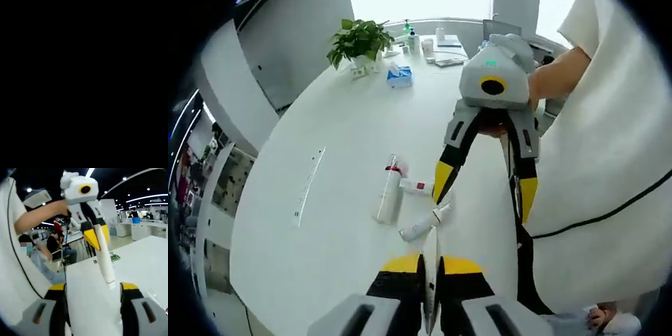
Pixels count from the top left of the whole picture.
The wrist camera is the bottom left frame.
**Question:** Say the depth of the green card at <114, 257>.
**Answer:** 0.51 metres

**Question:** Depth estimate for the point at <85, 257>, please.
**Answer:** 2.06 metres

**Question:** Which is nearer in depth, the point at <129, 243> or the point at <72, 290>?
**Answer:** The point at <72, 290>

**Question:** Please determine how far apart the green card at <114, 257> and the point at <141, 200> are.
**Answer:** 5.84 metres

**Question:** How far does the camera sit from the point at <141, 200>?
**Answer:** 2.99 metres

